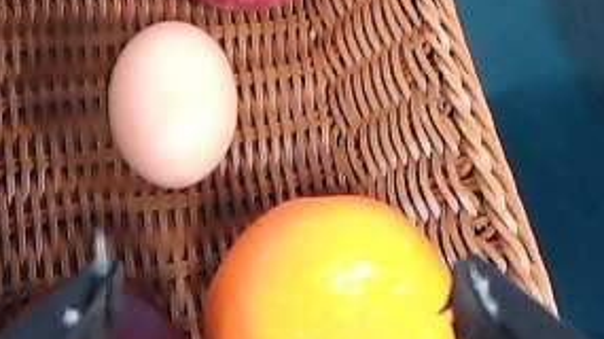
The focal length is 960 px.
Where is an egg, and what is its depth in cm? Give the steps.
Location: (172, 87)
Opposite edges: (172, 22), (172, 187)
Span in the image = 187 - 22 = 165 px
Real span ≈ 5.6 cm
Depth = focal length · real span / span in the image = 960 · 5.6 / 165 = 32.6 cm
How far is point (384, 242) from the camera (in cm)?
28.6
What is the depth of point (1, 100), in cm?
33.8
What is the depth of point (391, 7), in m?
0.353
